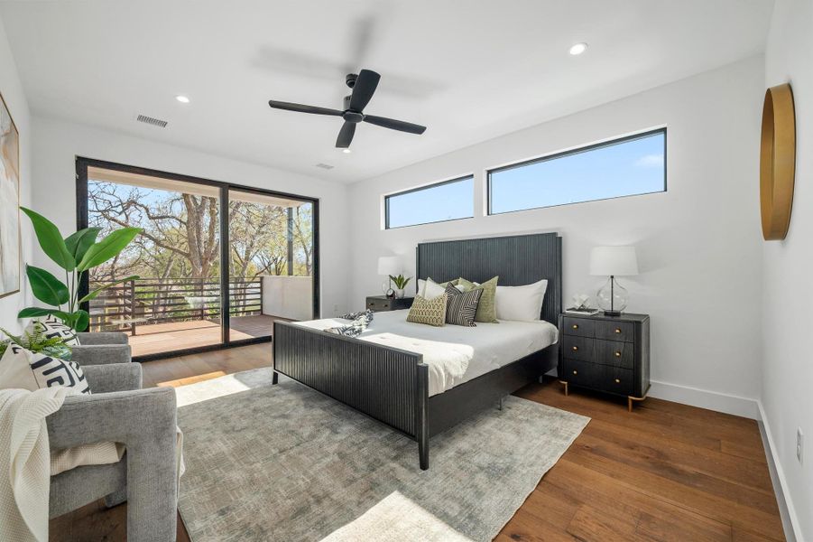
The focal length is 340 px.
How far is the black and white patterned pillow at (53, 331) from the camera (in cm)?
201.4
